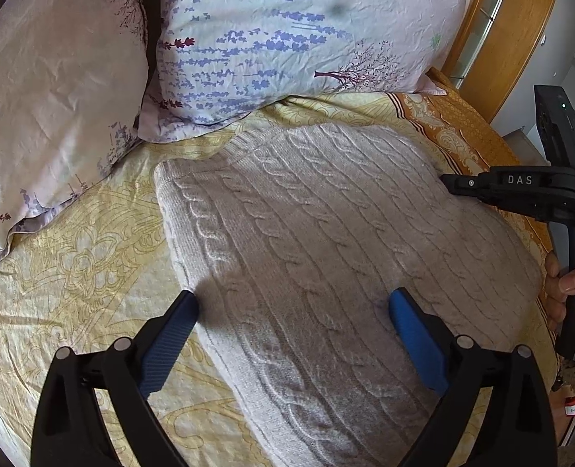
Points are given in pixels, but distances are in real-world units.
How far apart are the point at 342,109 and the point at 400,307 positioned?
0.23 meters

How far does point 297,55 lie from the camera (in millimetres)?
181

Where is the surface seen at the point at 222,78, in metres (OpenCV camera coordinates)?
(-0.060, -0.139, 0.182)

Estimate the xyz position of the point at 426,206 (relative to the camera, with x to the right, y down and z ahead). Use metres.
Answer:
(0.103, -0.020, 0.160)

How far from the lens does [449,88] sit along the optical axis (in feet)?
1.21

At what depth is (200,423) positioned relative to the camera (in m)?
0.11

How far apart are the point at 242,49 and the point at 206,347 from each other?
221 mm

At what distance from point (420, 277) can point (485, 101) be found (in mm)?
1574

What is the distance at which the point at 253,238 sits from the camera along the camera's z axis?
13.2 centimetres

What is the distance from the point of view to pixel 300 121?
0.24 meters

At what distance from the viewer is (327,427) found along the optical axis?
7.8 centimetres

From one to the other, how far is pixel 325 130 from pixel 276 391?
18.4 centimetres

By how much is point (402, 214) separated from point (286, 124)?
0.489ft

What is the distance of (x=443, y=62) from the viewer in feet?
1.34

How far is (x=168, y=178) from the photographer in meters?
0.15

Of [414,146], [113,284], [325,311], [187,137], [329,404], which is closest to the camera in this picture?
[329,404]

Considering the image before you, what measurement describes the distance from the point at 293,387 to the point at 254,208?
10.0 cm

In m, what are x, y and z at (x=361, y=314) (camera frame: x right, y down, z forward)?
(0.036, 0.040, 0.113)

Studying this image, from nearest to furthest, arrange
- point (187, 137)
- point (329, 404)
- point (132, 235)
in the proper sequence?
point (329, 404), point (132, 235), point (187, 137)

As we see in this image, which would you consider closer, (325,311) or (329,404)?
(329,404)

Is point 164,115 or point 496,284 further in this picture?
point 164,115

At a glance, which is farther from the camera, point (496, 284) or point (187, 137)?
point (187, 137)

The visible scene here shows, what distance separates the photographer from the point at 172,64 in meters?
0.16
